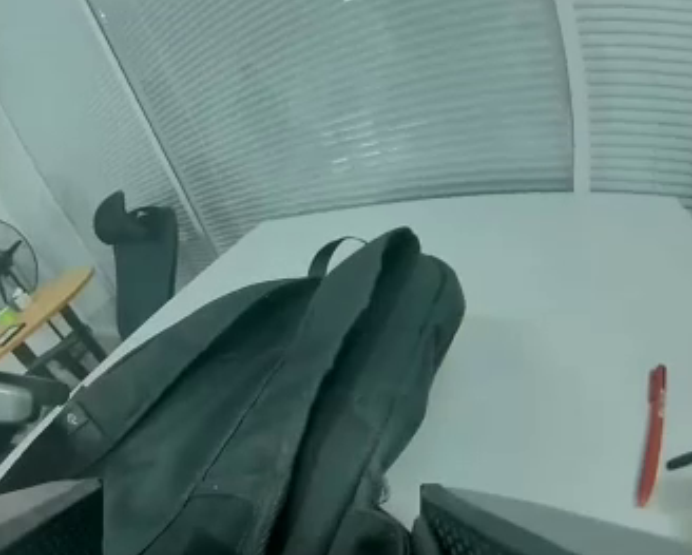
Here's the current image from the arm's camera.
Which is closer to where the photo was taken from, the surface at (507, 178) or the surface at (509, 418)?
The surface at (509, 418)
Which one's nearer, the surface at (193, 250) or the surface at (465, 100)?
The surface at (465, 100)
Does the surface at (479, 157) sit beyond the 98 cm mark from the camera? Write 1 for yes and 0 for no.
0
Tell me how far into the scene the surface at (174, 134) sits, measured from the camera. Round it.
Around 87 cm
Is the surface at (114, 49) more than 58 cm from where the picture was taken? Write 1 for yes and 0 for no.
1
How far is it from the surface at (465, 100) over to the surface at (509, 418)? Round it.
Around 59 cm
